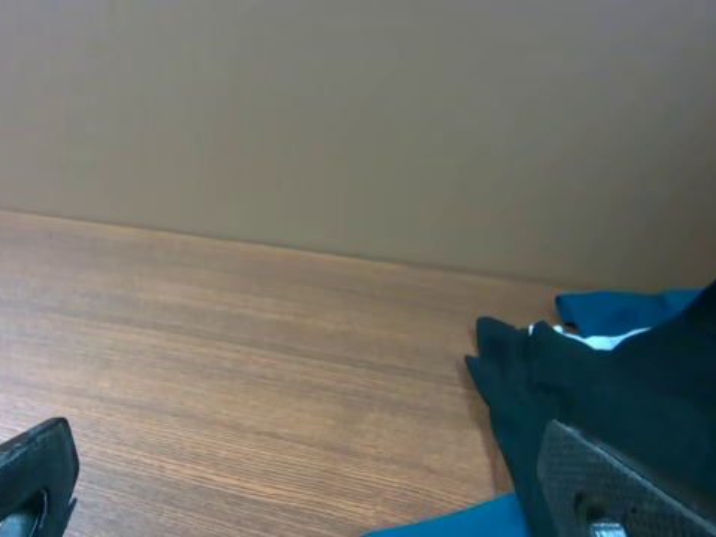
Query: Is the surface at (278, 436) less than 200mm from the camera? (yes/no)
Result: no
Query: Is the surface at (321, 166) less than 300mm from the camera? (yes/no)
Result: no
Query: Is the surface at (276, 464) less than 220mm from the camera? (yes/no)
Result: no
